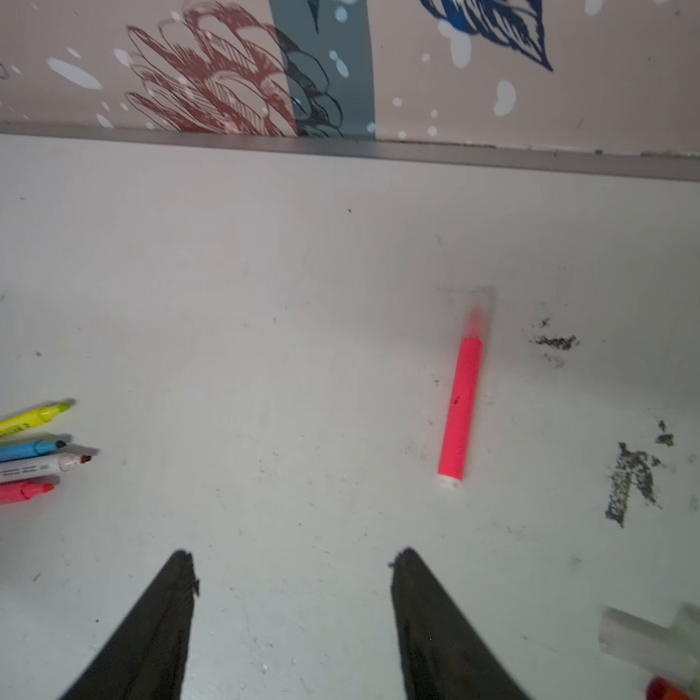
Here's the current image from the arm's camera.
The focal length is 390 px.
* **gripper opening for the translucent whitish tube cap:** 2.3 cm.
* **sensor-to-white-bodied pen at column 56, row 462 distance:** 33.3 cm.
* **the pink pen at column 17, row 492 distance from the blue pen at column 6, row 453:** 3.7 cm.
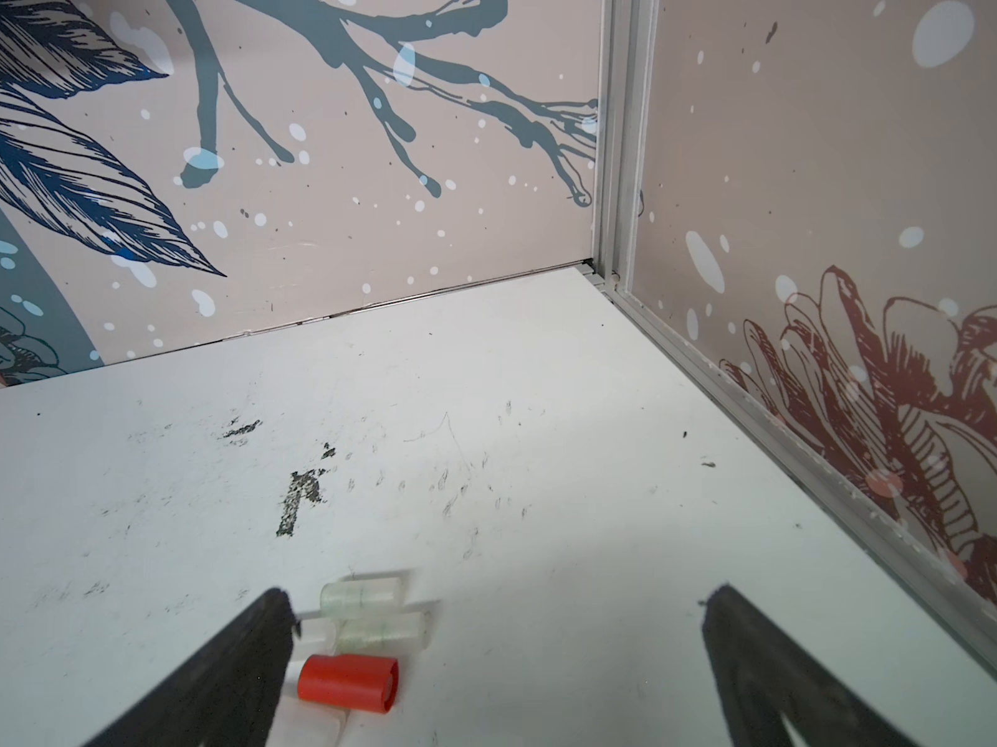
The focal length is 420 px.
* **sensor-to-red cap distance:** 17.1 cm.
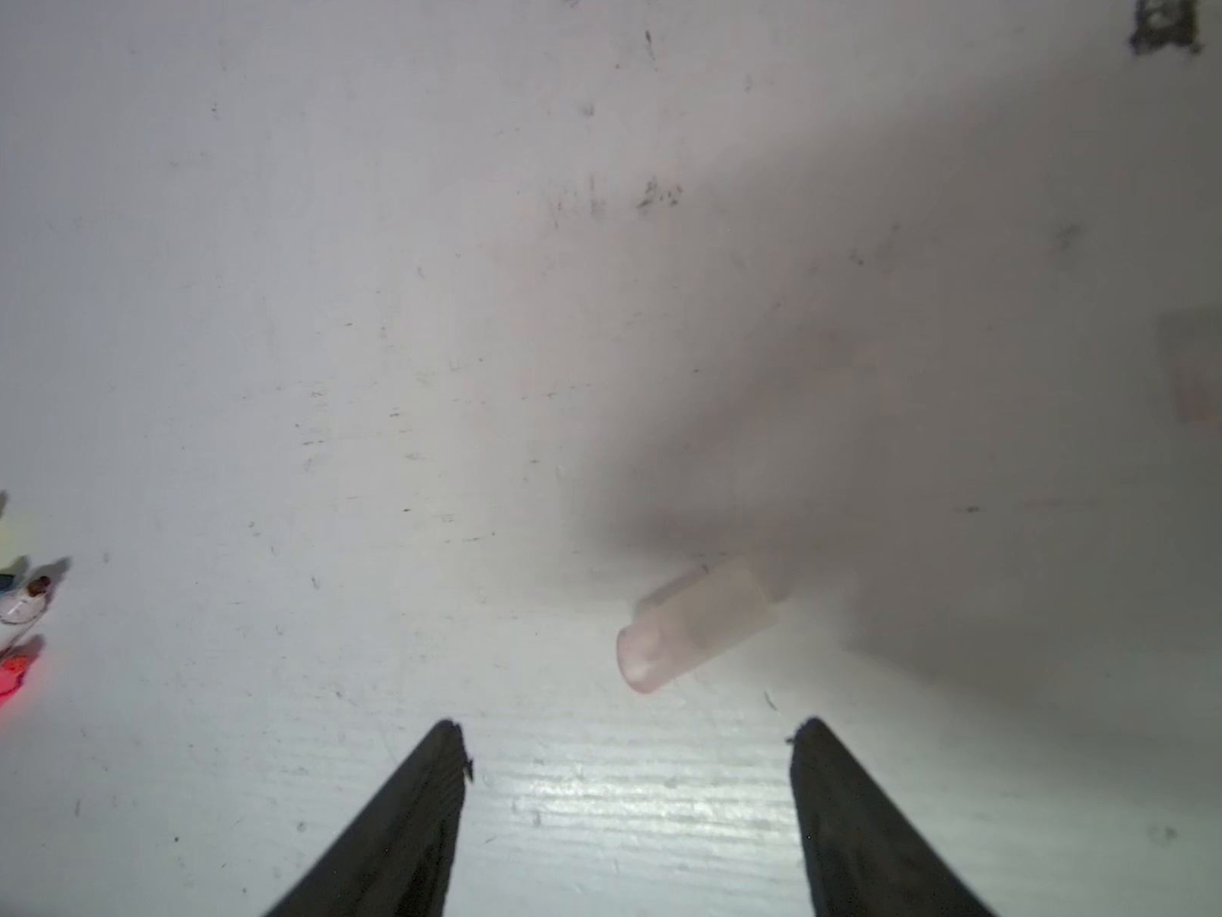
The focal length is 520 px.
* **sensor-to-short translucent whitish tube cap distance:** 12.4 cm.
